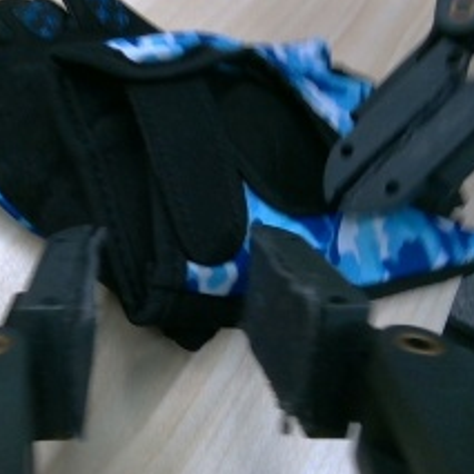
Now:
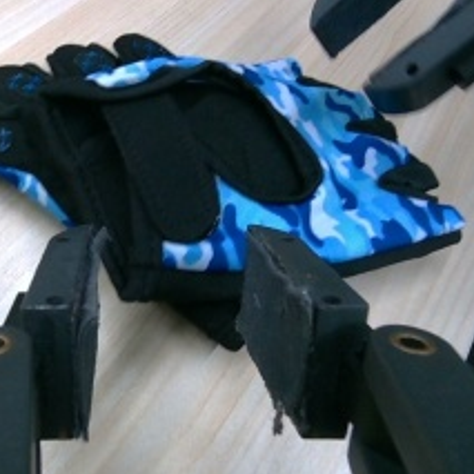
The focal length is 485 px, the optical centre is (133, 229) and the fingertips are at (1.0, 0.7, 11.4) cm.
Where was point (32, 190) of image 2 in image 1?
out of view
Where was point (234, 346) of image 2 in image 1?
[190, 344]
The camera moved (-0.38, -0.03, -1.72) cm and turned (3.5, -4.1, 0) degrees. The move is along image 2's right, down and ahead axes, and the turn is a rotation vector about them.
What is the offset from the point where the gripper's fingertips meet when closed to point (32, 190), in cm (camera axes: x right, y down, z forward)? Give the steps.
In image 1: out of view, so can't triangulate
Estimated depth: about 14.8 cm
Right of the camera = (x - centre x) * depth / focal length = (32 - 133) * 14.8 / 485 = -3.1 cm
Down from the camera = (y - centre y) * depth / focal length = (190 - 229) * 14.8 / 485 = -1.2 cm
Offset = (right, down, depth) - fingertips = (-3.1, -1.2, 14.8) - (1.0, 0.7, 11.4) = (-4.1, -1.9, 3.4) cm
Between the fingers? no
